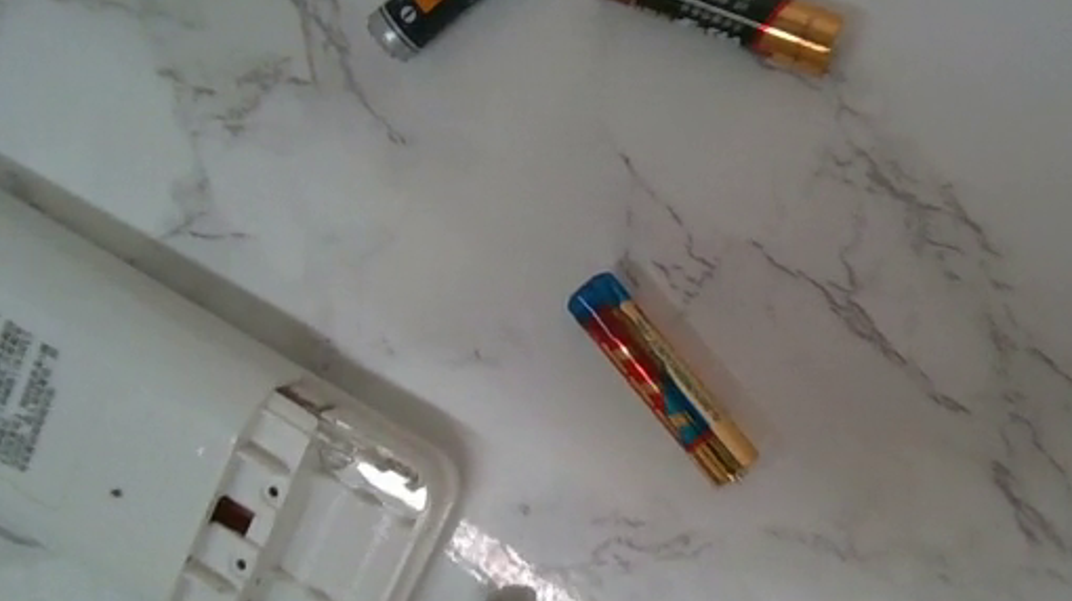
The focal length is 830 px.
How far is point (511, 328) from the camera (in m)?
0.15
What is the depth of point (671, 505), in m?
0.15
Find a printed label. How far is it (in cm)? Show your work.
Pixel: (17, 391)
Opposite edges: (18, 326), (18, 469)
Size in the image = 469 - 326 = 143 px
True size ≈ 2.7 cm
Depth = focal length * true size / size in the image = 830 * 2.7 / 143 = 15.7 cm
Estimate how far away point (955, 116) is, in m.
0.14
